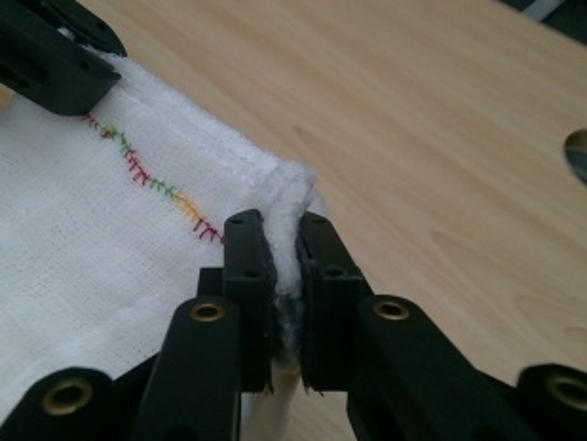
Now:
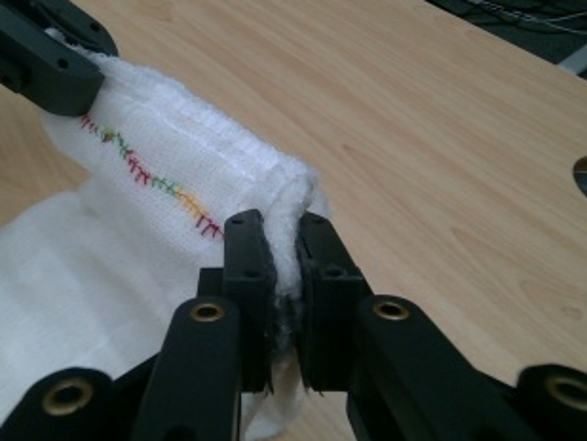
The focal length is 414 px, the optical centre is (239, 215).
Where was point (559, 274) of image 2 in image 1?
[558, 284]
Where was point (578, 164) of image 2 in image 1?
[567, 140]
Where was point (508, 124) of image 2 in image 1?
[488, 94]
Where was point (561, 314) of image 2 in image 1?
[565, 337]
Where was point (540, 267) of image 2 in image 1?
[536, 275]
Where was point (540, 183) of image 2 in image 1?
[529, 167]
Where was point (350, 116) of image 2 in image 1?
[302, 89]
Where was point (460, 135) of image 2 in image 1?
[435, 110]
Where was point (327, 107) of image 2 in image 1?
[273, 77]
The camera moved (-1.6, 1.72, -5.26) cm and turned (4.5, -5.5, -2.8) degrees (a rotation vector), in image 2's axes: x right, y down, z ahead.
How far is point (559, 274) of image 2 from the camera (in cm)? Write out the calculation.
Same point in image 1: (558, 284)
Lens distortion: small
Without the rotation = (558, 284) rotated by (-4.5, 5.5, 2.8) degrees = (629, 344)
Parallax in x = 629 - 559 = 70 px
Pixels from centre = 629 - 239 = 390 px
Depth = (focal length · move right - pixels from centre · move ahead) / parallax = (414 · (-1.6) - 390 · (-5.26)) / 70 = (-662.4 - (-2051.4)) / 70 = 1389 / 70 = 19.8 cm
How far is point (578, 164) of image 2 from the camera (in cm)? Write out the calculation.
Same point in image 1: (567, 140)
Lens distortion: small
Without the rotation = (567, 140) rotated by (-4.5, 5.5, 2.8) degrees = (636, 186)
Parallax in x = 636 - 578 = 58 px
Pixels from centre = 636 - 239 = 397 px
Depth = (focal length · move right - pixels from centre · move ahead) / parallax = (414 · (-1.6) - 397 · (-5.26)) / 58 = (-662.4 - (-2088.22)) / 58 = 1425.82 / 58 = 24.6 cm
